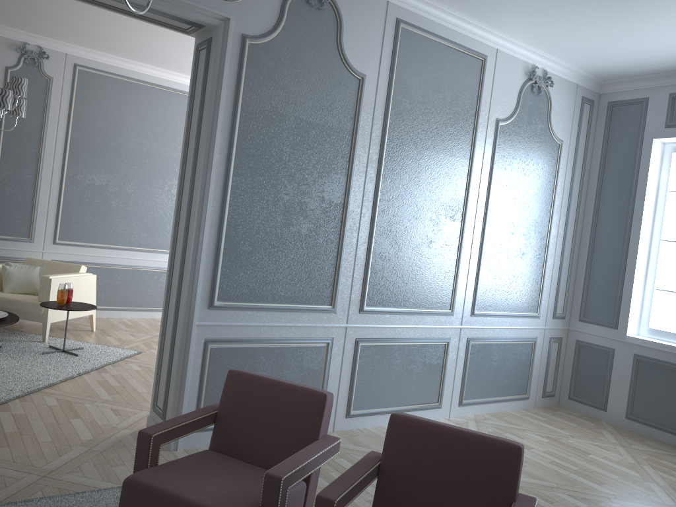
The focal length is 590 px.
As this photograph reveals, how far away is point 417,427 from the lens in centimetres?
197

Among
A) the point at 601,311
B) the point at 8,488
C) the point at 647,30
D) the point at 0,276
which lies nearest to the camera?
the point at 8,488

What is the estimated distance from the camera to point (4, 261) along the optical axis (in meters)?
5.71

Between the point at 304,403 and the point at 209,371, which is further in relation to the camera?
the point at 209,371

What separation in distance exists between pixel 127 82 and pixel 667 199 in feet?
17.3

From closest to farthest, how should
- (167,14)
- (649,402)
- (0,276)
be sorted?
(167,14)
(649,402)
(0,276)

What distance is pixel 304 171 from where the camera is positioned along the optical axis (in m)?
3.32

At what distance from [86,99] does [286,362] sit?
4.10 metres

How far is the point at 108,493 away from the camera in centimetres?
247

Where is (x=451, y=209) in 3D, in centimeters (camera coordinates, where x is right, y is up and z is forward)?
(78, 23, 404)

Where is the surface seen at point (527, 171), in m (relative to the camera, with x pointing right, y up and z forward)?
(1.45, 0.55, 4.48)

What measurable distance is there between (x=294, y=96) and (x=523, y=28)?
1.76 m

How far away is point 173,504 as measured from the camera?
1.78m

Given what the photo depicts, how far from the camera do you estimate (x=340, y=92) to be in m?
3.42

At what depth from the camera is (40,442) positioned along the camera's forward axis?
2.91 meters

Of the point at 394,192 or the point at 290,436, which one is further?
the point at 394,192

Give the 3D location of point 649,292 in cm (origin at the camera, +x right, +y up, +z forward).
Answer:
(246, -39, 462)

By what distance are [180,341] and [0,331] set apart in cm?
296

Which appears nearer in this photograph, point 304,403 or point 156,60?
point 304,403

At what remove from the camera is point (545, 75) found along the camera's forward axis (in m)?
4.47

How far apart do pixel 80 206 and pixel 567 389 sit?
5.00 metres

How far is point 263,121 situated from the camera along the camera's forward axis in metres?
3.15

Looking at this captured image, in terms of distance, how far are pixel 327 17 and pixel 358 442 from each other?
97.6 inches
